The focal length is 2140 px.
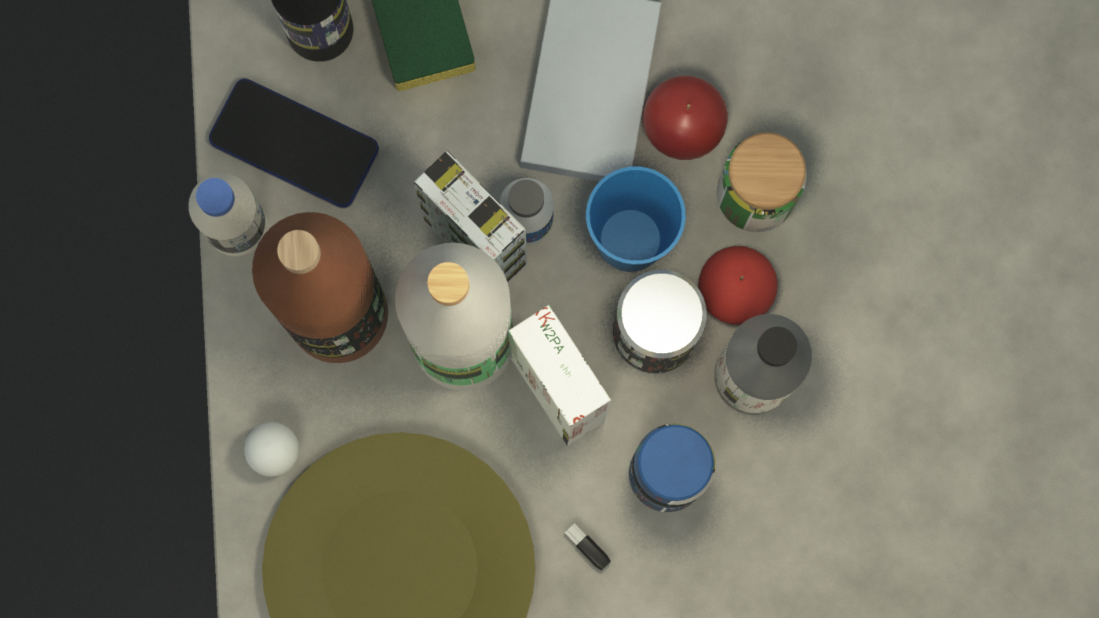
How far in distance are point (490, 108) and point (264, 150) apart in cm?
20.2

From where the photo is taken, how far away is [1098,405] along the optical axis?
1864 mm

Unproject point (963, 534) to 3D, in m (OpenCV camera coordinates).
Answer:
(0.357, 0.194, 1.846)

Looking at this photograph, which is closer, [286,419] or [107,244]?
[286,419]

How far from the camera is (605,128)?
187.2 cm

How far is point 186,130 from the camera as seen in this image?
275.9 cm

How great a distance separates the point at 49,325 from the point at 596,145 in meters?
1.098

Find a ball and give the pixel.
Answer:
[272, 448]

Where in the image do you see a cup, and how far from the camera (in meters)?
[635, 217], 1.883 meters

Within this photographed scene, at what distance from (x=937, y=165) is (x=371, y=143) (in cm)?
50.0

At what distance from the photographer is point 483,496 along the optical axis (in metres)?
1.838

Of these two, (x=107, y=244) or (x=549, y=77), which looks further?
(x=107, y=244)

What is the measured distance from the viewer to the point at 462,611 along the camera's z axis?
183.1 cm

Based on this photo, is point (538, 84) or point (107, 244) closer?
point (538, 84)

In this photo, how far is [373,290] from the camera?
1.713 meters

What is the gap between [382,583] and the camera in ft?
6.018

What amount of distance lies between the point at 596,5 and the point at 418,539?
0.493m

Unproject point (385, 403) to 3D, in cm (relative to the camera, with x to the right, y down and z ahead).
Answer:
(-14.3, 8.2, 186.2)

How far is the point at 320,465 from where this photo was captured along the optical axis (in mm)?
1839
